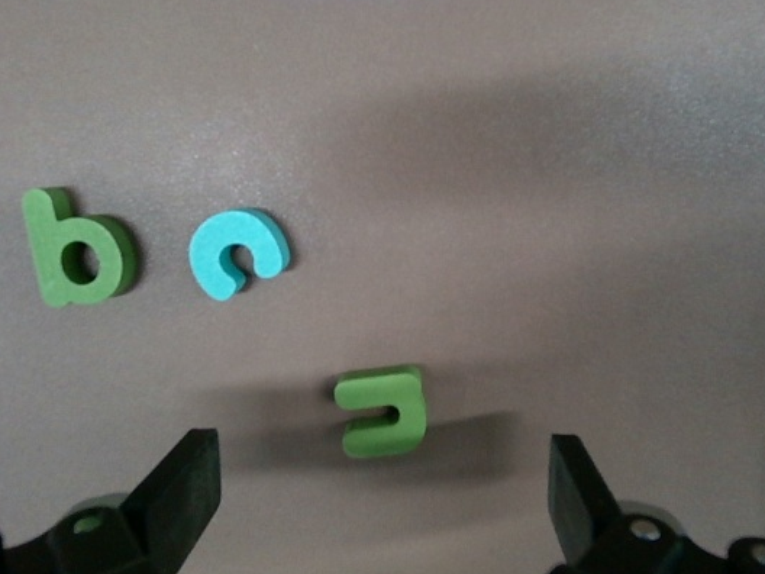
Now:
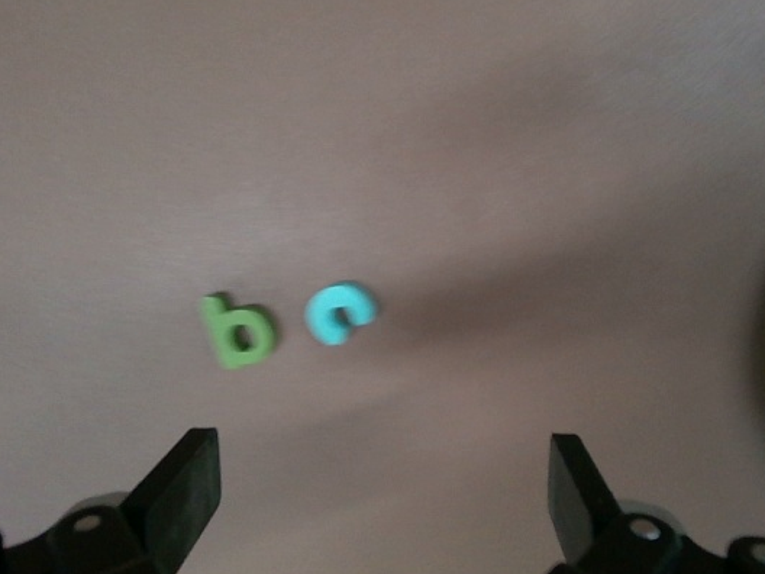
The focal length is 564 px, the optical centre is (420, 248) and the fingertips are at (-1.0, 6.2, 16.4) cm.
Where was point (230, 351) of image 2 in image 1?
[61, 280]
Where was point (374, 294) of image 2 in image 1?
[290, 236]
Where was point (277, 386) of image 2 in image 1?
[125, 344]
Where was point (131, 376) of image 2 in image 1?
out of view
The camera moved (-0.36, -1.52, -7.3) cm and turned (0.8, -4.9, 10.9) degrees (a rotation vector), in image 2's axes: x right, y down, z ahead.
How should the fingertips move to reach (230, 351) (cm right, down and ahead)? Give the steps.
In image 1: (61, 280)
Lens distortion: small
Without the rotation = (61, 280) rotated by (-0.8, 4.9, -10.9) degrees = (137, 346)
Disparity in x = 137 - 230 = -93 px
Pixels from centre = 137 - 420 = -283 px
Depth = (focal length × move right - pixels from centre × move ahead) / disparity = (564 × (-0.36) - (-283) × (-7.3)) / (-93) = (-203.04 - 2065.9) / (-93) = -2268.94 / (-93) = 24.4 cm
Right of the camera = (x - centre x) × depth / focal length = (230 - 420) × 24.4 / 564 = -8.2 cm
Down from the camera = (y - centre y) × depth / focal length = (351 - 248) × 24.4 / 564 = 4.5 cm
From the fingertips = (right, down, depth) - fingertips = (-8.2, 4.5, 24.4) - (-1.0, 6.2, 16.4) = (-7.2, -1.7, 8.0) cm
Between the fingers? no
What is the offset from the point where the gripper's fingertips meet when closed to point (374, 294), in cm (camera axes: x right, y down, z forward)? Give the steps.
In image 1: (290, 236)
Lens distortion: small
Without the rotation = (290, 236) rotated by (-0.8, 4.9, -10.9) degrees = (340, 264)
Disparity in x = 340 - 374 = -34 px
Pixels from centre = 340 - 420 = -80 px
Depth = (focal length × move right - pixels from centre × move ahead) / disparity = (564 × (-0.36) - (-80) × (-7.3)) / (-34) = (-203.04 - 584) / (-34) = -787.04 / (-34) = 23.1 cm
Right of the camera = (x - centre x) × depth / focal length = (374 - 420) × 23.1 / 564 = -1.9 cm
Down from the camera = (y - centre y) × depth / focal length = (294 - 248) × 23.1 / 564 = 1.9 cm
From the fingertips = (right, down, depth) - fingertips = (-1.9, 1.9, 23.1) - (-1.0, 6.2, 16.4) = (-0.9, -4.3, 6.7) cm
Between the fingers? no
